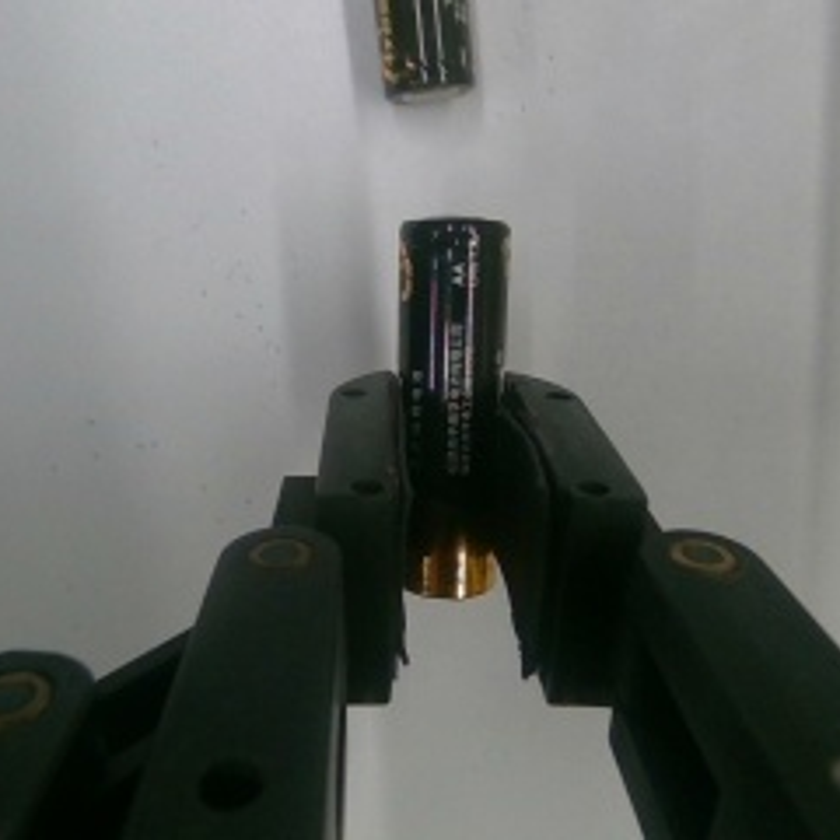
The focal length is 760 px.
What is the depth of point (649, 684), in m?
0.07
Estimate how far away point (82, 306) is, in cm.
12.8
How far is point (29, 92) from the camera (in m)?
0.12
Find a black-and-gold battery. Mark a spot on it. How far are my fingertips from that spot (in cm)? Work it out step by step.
Where the fingertips would meet: at (447, 464), depth ≈ 11.2 cm
Black-and-gold battery: at (453, 250), depth ≈ 9.0 cm
Forward = object depth − fingertip depth = 9.0 − 11.2 = -2.2 cm
Right of the fingertips ≈ -0.1 cm
Down from the fingertips ≈ -2.7 cm
Total distance = √(forward² + right² + down²) = √((-2.2)² + (-0.1)² + (-2.7)²) = 3.5 cm
